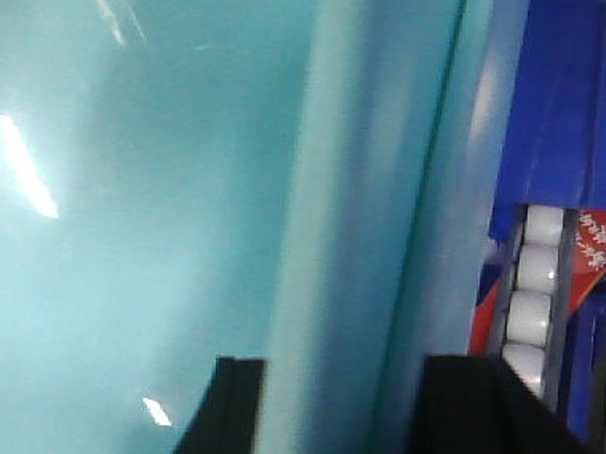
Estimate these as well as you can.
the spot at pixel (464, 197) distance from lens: 117 mm
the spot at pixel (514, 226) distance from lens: 484 mm
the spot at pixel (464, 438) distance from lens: 89 mm
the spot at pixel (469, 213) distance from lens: 129 mm
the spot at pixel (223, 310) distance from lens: 211 mm
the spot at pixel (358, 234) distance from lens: 77 mm
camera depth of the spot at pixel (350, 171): 73 mm
